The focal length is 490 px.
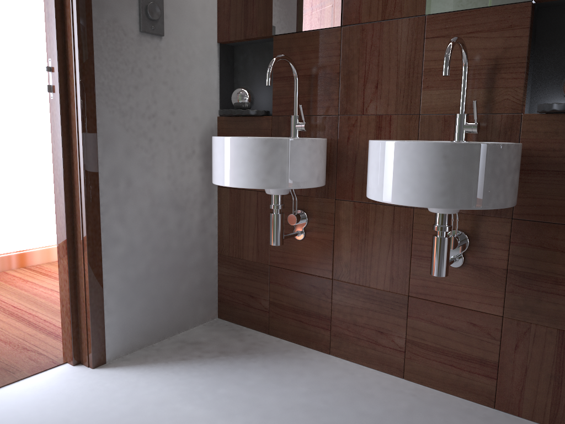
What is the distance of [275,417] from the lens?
1.54 meters

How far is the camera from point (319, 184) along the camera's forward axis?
1698 millimetres

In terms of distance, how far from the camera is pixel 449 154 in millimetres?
1209

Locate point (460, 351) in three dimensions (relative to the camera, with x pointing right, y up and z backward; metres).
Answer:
(0.60, -0.47, -1.65)

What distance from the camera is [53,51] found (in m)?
1.68

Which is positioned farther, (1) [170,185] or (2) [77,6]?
(1) [170,185]

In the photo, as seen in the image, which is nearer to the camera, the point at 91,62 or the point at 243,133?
the point at 91,62

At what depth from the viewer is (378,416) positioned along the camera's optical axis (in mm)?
1555

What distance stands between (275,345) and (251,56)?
127cm

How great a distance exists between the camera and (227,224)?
224 centimetres

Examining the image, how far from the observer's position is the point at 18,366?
71.9 inches

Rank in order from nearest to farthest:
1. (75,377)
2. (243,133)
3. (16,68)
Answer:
(75,377) → (243,133) → (16,68)

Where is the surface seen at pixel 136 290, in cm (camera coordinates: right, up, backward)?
(-58, -31, -195)

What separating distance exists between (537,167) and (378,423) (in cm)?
91

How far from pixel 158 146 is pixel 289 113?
1.78ft

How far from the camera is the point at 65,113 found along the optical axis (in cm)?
172

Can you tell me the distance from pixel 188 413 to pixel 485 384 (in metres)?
0.97

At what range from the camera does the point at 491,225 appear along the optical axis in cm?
155

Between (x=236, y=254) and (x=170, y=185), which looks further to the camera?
(x=236, y=254)

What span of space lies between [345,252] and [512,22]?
0.94m

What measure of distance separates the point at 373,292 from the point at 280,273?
17.3 inches

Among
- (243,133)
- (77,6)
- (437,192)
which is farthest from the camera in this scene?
(243,133)

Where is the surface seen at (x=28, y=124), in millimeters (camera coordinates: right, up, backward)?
(-1603, 553, -3093)
